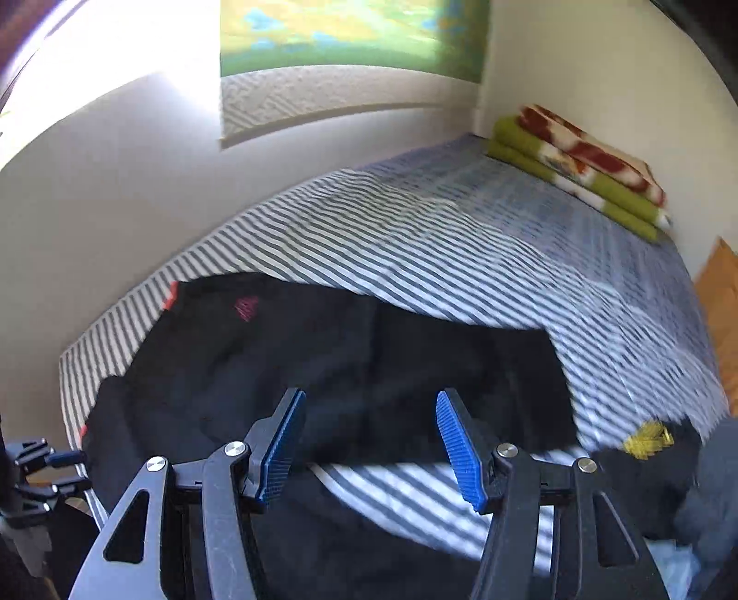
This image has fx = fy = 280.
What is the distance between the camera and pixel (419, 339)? 342 mm, roughly.
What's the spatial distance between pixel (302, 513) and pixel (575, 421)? Close to 334 mm.
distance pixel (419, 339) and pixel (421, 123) That's roughly 1000 mm.
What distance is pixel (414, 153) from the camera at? 948 mm.
